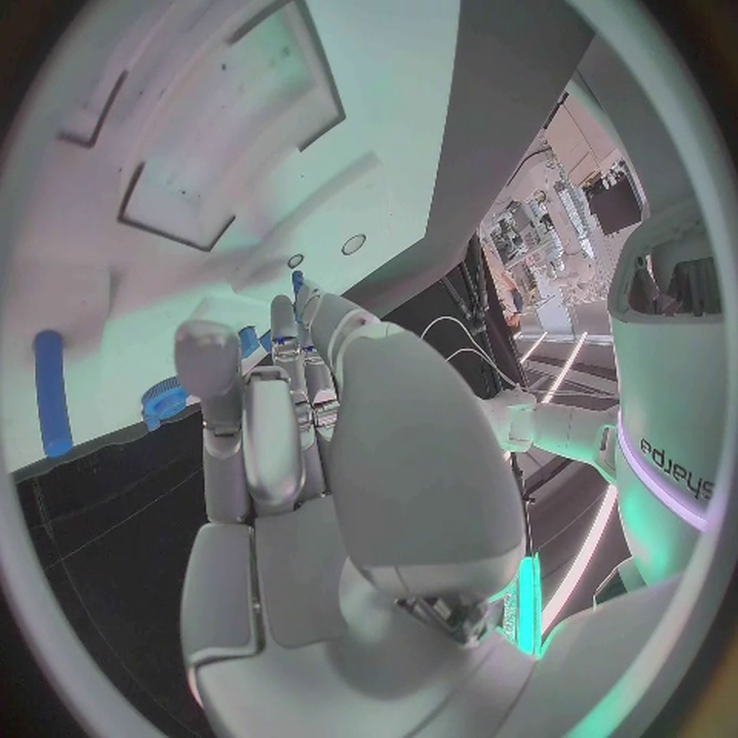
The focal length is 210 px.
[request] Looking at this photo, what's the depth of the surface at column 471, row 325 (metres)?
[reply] 0.649
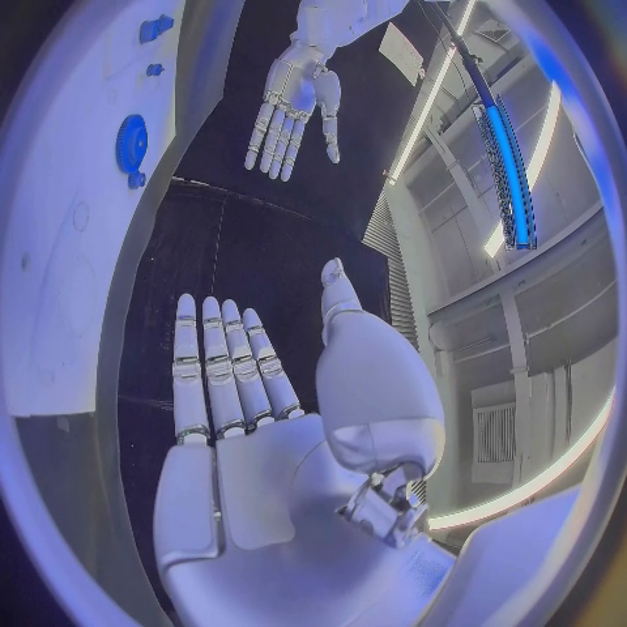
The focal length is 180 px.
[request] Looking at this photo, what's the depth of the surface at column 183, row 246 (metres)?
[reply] 0.685
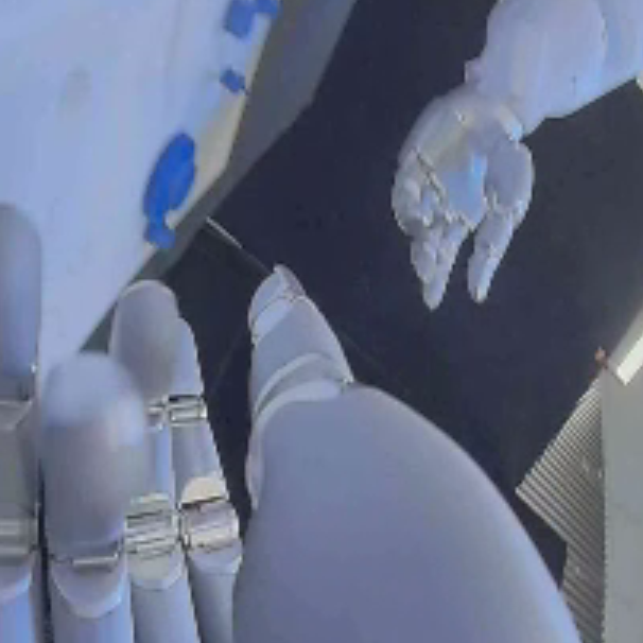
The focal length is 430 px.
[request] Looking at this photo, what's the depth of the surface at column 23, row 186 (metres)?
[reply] 0.164
